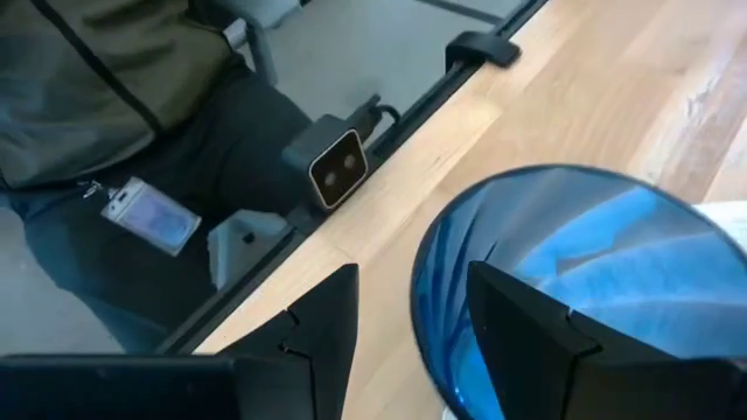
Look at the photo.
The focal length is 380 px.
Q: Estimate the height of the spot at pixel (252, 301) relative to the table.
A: ~0 mm.
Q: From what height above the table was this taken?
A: ~212 mm.
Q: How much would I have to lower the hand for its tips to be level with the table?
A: ~111 mm.
